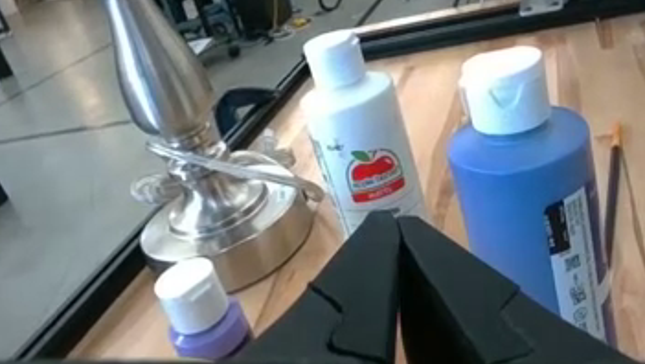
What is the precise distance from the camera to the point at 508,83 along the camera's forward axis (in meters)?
0.204

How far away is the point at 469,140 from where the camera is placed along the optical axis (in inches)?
8.82

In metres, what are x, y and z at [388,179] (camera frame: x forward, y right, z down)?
(0.312, 0.035, -0.002)

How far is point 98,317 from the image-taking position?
437mm

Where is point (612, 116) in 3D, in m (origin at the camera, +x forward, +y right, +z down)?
(0.452, 0.226, -0.051)

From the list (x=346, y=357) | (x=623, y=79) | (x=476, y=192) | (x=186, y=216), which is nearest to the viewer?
(x=346, y=357)

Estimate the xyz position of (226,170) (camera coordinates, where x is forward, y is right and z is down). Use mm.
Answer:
(403, -64, -9)

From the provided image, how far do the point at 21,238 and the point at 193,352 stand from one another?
235.9 cm

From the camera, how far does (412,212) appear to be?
331 millimetres

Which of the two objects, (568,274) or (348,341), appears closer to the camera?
(348,341)

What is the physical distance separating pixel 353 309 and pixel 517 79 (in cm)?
15.5

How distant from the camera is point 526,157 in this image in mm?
206

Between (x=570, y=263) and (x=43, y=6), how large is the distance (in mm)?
5900

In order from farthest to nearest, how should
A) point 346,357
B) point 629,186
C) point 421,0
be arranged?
1. point 421,0
2. point 629,186
3. point 346,357

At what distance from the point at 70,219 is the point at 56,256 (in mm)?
223

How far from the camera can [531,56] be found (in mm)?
207

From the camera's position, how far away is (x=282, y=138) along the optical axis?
24.38 inches

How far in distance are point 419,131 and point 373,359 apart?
1.664ft

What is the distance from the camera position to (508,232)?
0.711 ft

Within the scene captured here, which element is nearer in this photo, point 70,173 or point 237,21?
point 70,173

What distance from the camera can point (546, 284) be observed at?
0.223 m

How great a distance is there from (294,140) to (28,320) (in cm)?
166.1

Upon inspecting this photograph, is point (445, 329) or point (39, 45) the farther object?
point (39, 45)
